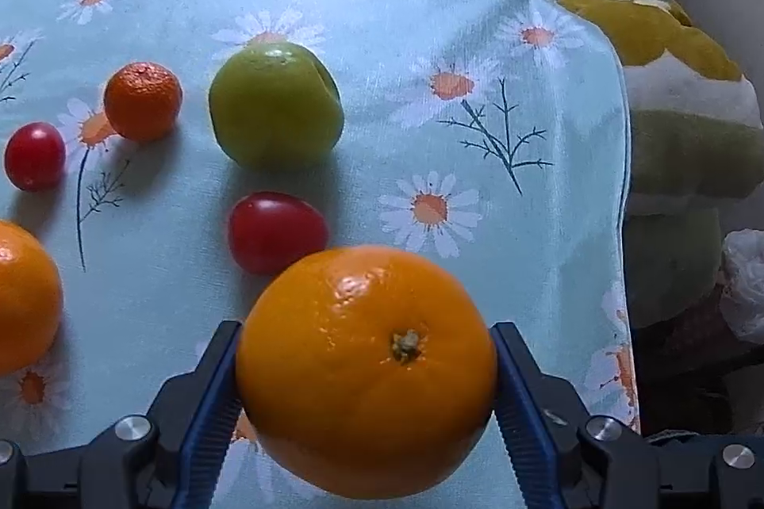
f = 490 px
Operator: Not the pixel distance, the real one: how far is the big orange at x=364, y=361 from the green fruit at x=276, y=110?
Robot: ~10.6 cm.
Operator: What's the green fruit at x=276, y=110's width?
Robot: ~4.9 cm.
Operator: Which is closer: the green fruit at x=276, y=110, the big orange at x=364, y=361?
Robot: The big orange.
